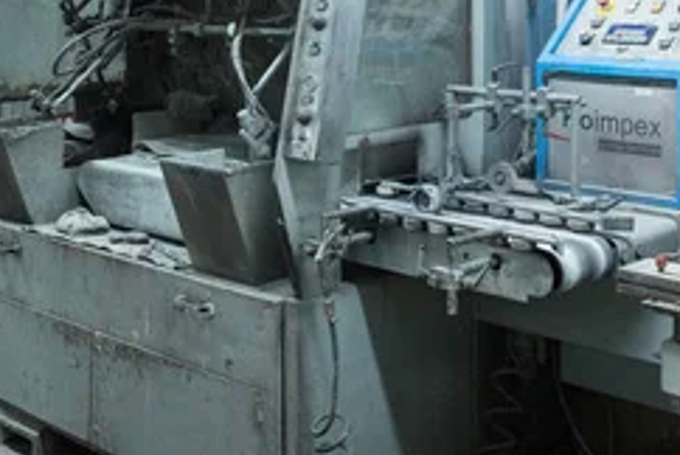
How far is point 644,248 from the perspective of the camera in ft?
7.72

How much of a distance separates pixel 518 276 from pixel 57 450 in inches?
66.9

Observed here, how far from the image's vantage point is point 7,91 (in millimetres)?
3555

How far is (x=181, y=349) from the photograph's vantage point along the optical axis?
2810 millimetres

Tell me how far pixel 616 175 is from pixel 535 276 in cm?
49

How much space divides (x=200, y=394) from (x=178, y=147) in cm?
85

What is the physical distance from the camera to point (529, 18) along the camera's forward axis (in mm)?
3084

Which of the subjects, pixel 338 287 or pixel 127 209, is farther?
pixel 127 209

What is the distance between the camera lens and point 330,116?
2.48 metres

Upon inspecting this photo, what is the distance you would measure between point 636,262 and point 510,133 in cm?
95

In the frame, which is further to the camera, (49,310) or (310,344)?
(49,310)

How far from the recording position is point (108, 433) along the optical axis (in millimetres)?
3068

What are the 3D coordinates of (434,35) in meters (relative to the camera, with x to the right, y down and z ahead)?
(0.23, -0.48, 2.83)

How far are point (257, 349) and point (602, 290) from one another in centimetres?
77

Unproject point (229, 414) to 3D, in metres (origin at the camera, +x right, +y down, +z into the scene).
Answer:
(-0.25, 0.42, 2.71)

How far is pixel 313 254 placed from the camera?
99.3 inches

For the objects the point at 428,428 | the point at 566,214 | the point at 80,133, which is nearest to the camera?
the point at 566,214

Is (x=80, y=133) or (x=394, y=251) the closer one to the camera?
(x=394, y=251)

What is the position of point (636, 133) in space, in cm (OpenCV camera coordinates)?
(66, -21, 254)

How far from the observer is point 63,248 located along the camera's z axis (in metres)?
3.14

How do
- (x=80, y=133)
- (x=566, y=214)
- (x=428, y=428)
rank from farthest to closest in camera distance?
(x=80, y=133)
(x=428, y=428)
(x=566, y=214)

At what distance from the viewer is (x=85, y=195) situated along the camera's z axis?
3.36 m

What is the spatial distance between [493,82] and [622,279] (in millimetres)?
967
